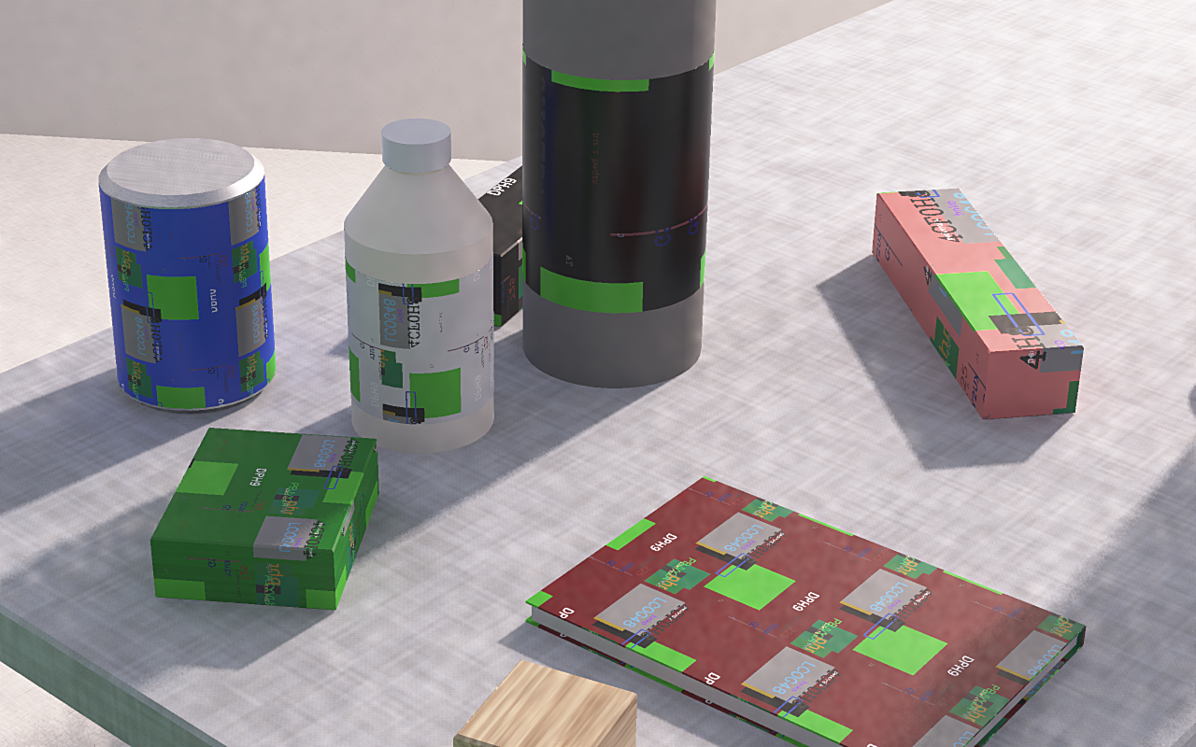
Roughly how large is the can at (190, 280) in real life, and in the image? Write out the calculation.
Actual size ≈ 12.7 cm
Opposite edges: (177, 138), (203, 412)
Apparent size = √((203 − 177)² + (412 − 138)²) = 275 px
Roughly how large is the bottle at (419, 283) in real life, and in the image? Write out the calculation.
Actual size ≈ 15.0 cm
Opposite edges: (414, 118), (425, 452)
Apparent size = √((425 − 414)² + (452 − 118)²) = 334 px
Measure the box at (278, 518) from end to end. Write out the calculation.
Actual size ≈ 8.3 cm
Opposite edges: (165, 510), (366, 525)
Apparent size = √((366 − 165)² + (525 − 510)²) = 202 px
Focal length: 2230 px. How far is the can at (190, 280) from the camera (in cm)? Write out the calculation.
Depth = focal length × actual size / apparent size = 2230 × 12.7 / 275 = 103.0 cm
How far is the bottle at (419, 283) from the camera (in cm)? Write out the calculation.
Depth = focal length × actual size / apparent size = 2230 × 15.0 / 334 = 100.1 cm
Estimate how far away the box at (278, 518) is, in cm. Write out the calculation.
Depth = focal length × actual size / apparent size = 2230 × 8.3 / 202 = 91.6 cm
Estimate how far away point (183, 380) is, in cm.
101.5
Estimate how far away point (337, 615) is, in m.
0.886
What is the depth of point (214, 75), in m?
3.311
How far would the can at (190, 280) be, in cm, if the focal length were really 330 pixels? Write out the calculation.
Depth = focal length × actual size / apparent size = 330 × 12.7 / 275 = 15.2 cm
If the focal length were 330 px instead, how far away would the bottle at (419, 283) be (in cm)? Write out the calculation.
Depth = focal length × actual size / apparent size = 330 × 15.0 / 334 = 14.8 cm
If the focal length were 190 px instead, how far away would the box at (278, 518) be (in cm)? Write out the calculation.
Depth = focal length × actual size / apparent size = 190 × 8.3 / 202 = 7.8 cm
